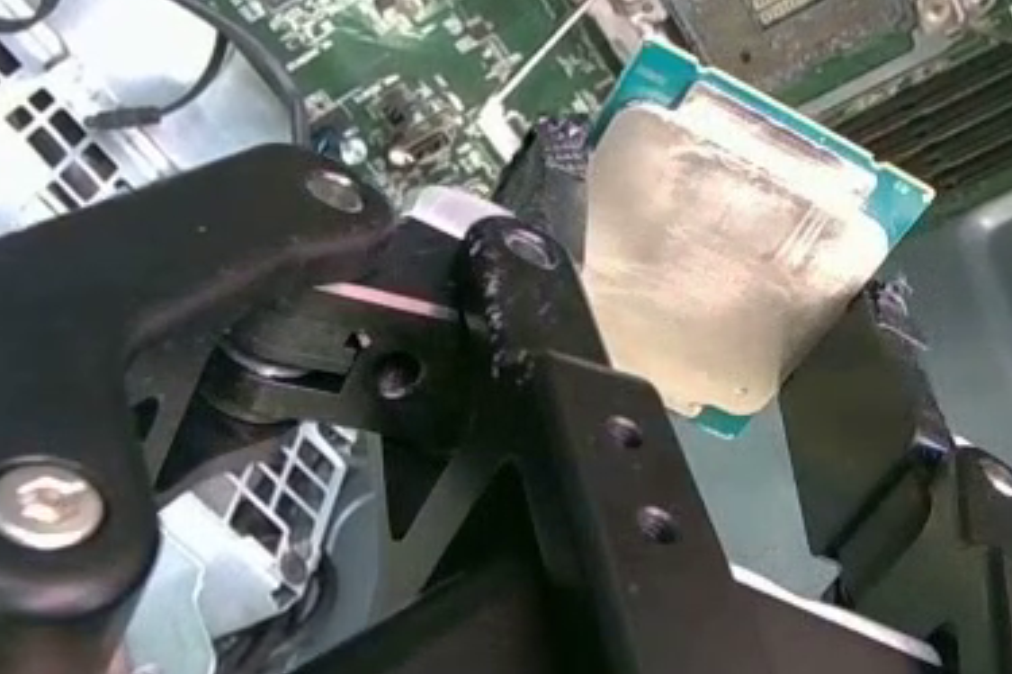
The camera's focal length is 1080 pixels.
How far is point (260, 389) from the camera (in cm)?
10.0
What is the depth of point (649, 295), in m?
0.150
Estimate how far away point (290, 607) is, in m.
0.347
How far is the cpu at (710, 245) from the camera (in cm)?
15.4
